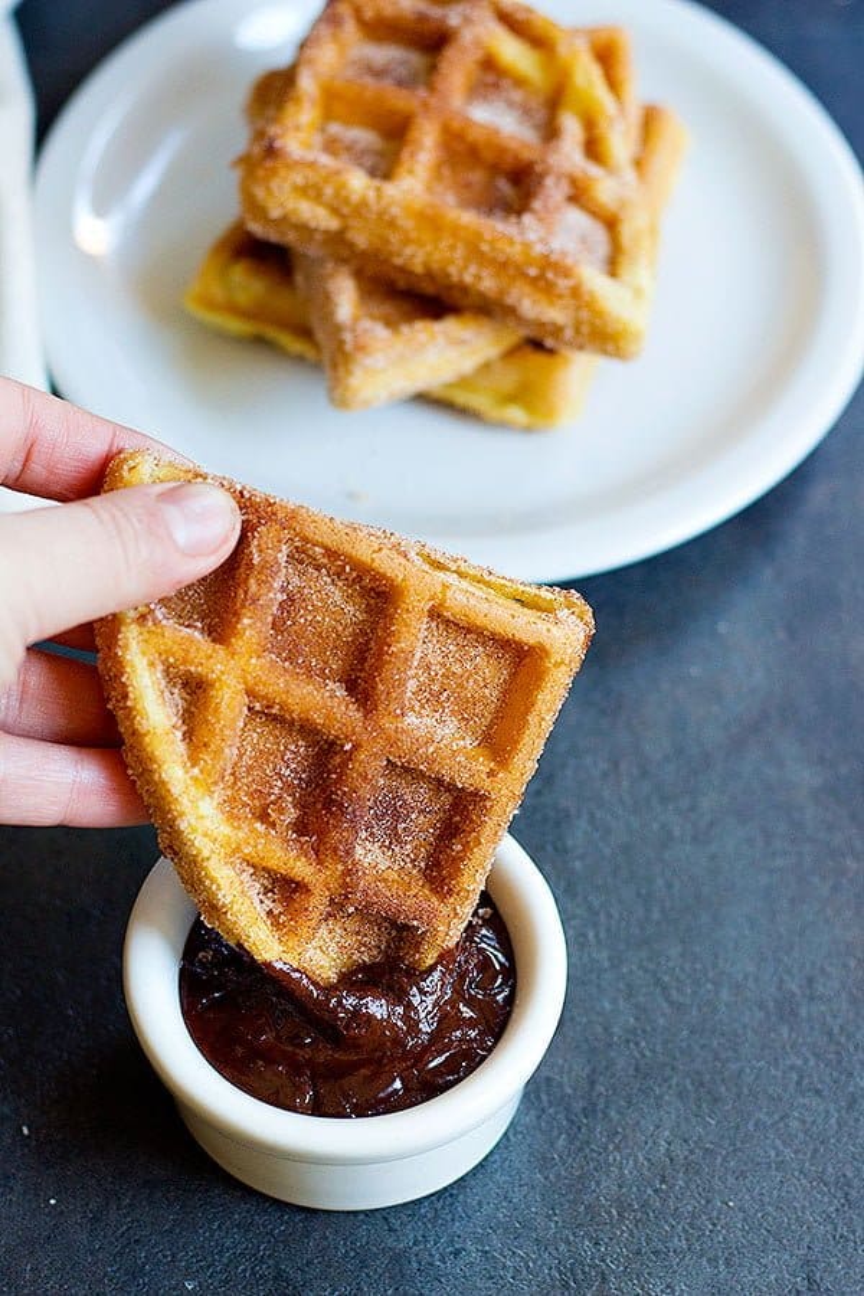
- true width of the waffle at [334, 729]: 9.5 cm
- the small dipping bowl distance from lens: 43.8 cm
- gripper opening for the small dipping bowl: 8.0 cm
